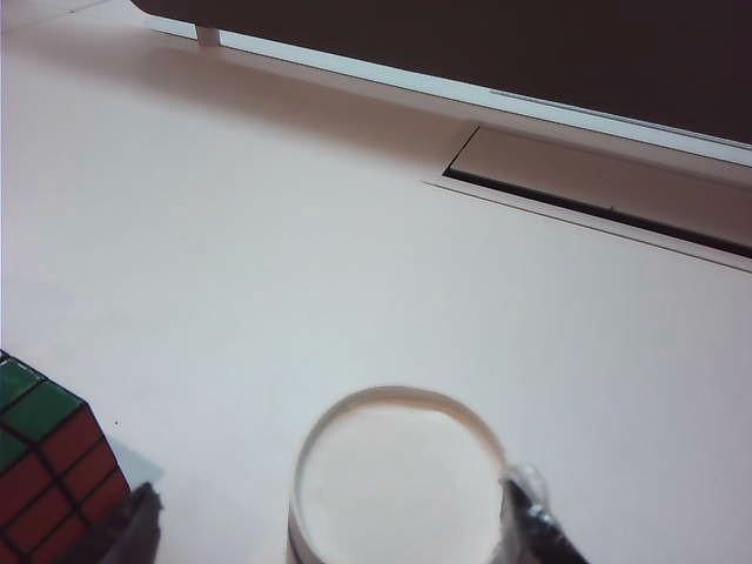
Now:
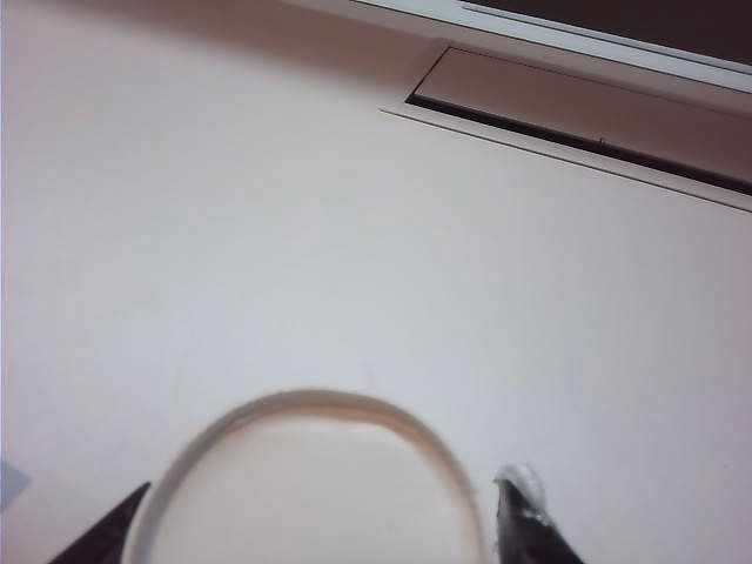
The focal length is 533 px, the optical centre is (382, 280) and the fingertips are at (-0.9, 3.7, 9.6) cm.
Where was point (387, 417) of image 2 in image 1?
[446, 407]
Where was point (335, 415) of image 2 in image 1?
[411, 404]
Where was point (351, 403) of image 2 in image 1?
[422, 396]
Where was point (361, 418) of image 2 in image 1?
[429, 407]
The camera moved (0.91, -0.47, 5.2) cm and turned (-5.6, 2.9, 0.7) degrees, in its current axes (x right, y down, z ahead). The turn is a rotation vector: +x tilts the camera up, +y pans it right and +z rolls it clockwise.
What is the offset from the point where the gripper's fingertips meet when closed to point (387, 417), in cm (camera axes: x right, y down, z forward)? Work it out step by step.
Same point in image 1: (446, 407)
Lens distortion: small
Without the rotation = (446, 407) rotated by (5.6, -2.9, -0.7) degrees = (419, 352)
Parallax in y = 352 - 417 = -65 px
Pixels from centre = 352 - 280 = 72 px
Depth = (focal length * move down - pixels from centre * move ahead) / parallax = (533 * (-0.47) - 72 * 5.2) / (-65) = (-250.51 - 374.4) / (-65) = -624.91 / (-65) = 9.6 cm
Right of the camera = (x - centre x) * depth / focal length = (387 - 382) * 9.6 / 533 = 0.1 cm
Down from the camera = (y - centre y) * depth / focal length = (417 - 280) * 9.6 / 533 = 2.5 cm
From the fingertips = (right, down, depth) - fingertips = (0.1, 2.5, 9.6) - (-0.9, 3.7, 9.6) = (1.0, -1.2, 0.0) cm
If I closed now, would that point be between the fingertips? maybe
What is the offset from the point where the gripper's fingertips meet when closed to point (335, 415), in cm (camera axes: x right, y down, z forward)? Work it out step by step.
Same point in image 1: (411, 404)
Lens distortion: small
Without the rotation = (411, 404) rotated by (5.6, -2.9, -0.7) degrees = (385, 350)
Parallax in y = 350 - 415 = -65 px
Pixels from centre = 350 - 280 = 70 px
Depth = (focal length * move down - pixels from centre * move ahead) / parallax = (533 * (-0.47) - 70 * 5.2) / (-65) = (-250.51 - 364) / (-65) = -614.51 / (-65) = 9.5 cm
Right of the camera = (x - centre x) * depth / focal length = (335 - 382) * 9.5 / 533 = -0.8 cm
Down from the camera = (y - centre y) * depth / focal length = (415 - 280) * 9.5 / 533 = 2.4 cm
From the fingertips = (right, down, depth) - fingertips = (-0.8, 2.4, 9.5) - (-0.9, 3.7, 9.6) = (0.1, -1.3, -0.1) cm
If I closed now, would that point be between the fingertips? maybe
